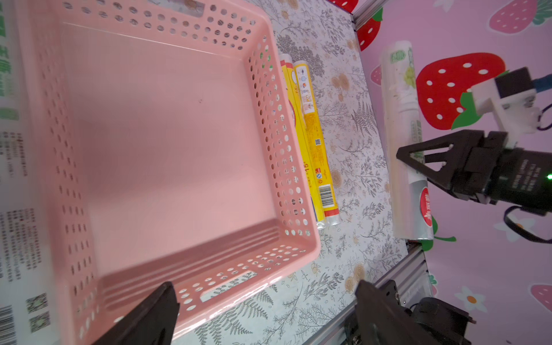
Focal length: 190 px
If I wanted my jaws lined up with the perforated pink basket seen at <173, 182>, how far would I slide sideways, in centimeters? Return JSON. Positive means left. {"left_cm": 12.7}
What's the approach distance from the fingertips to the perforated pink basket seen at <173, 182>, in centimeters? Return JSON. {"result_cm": 16.3}
